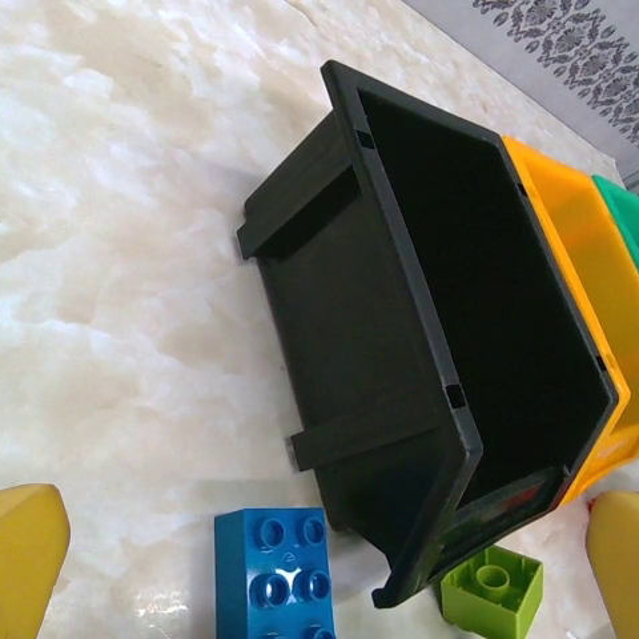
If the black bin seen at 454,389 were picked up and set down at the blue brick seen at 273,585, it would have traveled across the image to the left.
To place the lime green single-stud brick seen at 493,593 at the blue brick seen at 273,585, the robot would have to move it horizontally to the left in the image.
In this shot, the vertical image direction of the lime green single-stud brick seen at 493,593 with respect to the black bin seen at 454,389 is down.
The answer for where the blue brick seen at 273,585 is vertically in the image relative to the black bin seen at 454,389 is down.
